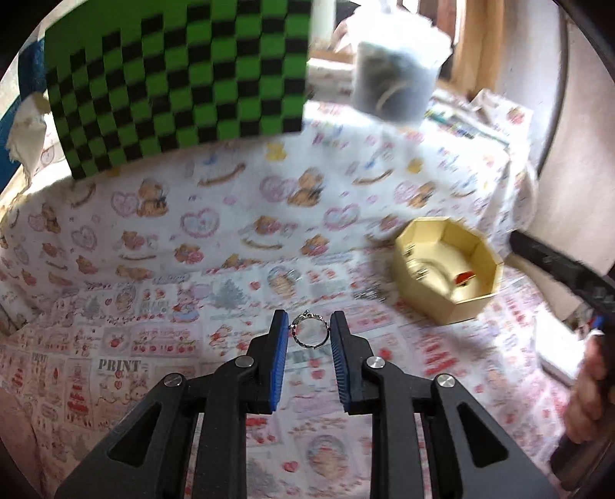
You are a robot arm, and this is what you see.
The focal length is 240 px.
Input: Taking depth into account, what's the distance between the surface at 132,316 and the surface at 309,157 (centimetres)?
Output: 24.1 centimeters.
Input: Give me the direct distance from the surface at 444,109 to the surface at 127,144. (Unit: centimetres)
Output: 41.1 centimeters.
Input: Does the surface at 226,258 fall at a range of less than 46 centimeters from the camera? (Y/N)
Output: Y.
Input: How far is the surface at 444,109 from me, looking through this camera (centimetres)?
Output: 27.3 centimeters.
